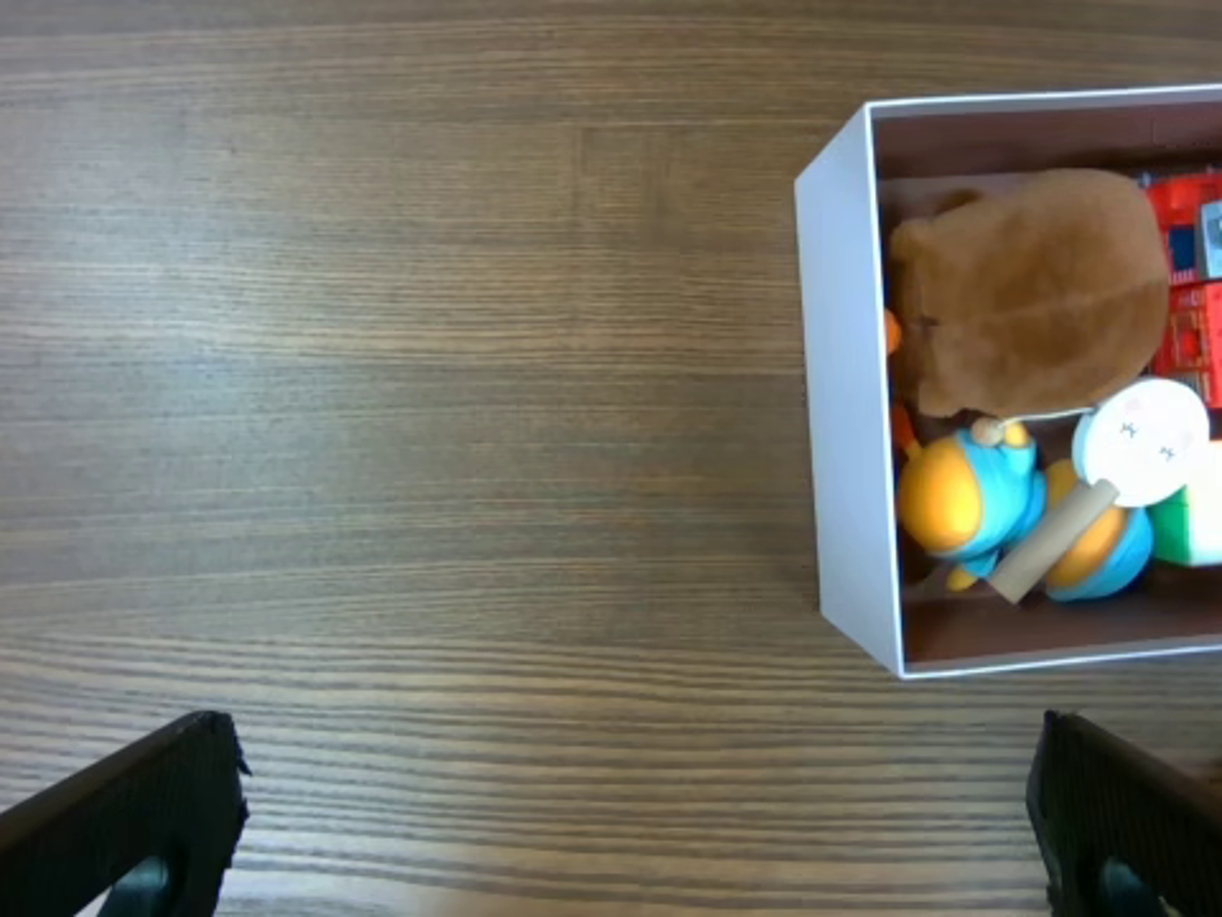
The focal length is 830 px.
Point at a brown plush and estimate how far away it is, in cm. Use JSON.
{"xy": [1032, 278], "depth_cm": 28.7}
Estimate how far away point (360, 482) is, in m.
0.351
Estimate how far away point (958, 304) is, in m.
0.295
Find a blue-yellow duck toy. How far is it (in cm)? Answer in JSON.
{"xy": [976, 492], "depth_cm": 31.5}
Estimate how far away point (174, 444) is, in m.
0.345
